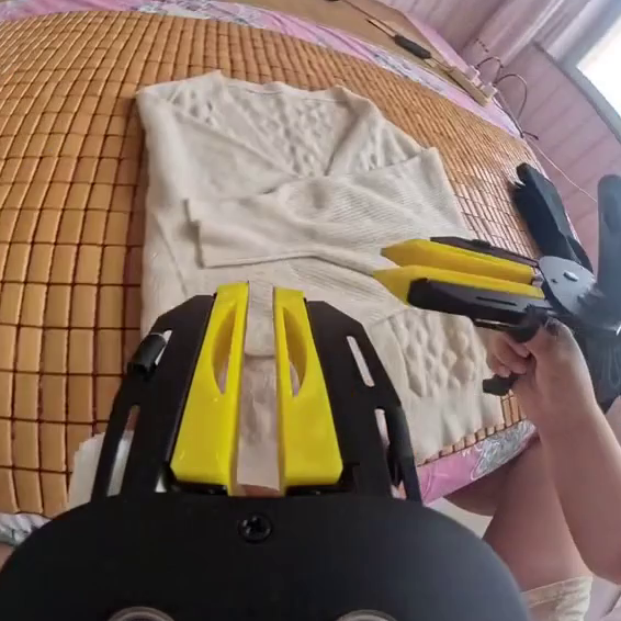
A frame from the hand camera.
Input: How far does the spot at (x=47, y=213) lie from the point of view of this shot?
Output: 21.3 cm
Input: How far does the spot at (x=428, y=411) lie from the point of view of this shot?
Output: 31.2 cm
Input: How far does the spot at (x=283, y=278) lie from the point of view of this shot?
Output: 28.9 cm
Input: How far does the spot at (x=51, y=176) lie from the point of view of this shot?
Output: 22.6 cm
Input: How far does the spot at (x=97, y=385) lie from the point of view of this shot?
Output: 20.1 cm
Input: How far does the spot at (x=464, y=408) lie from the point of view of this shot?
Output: 33.5 cm
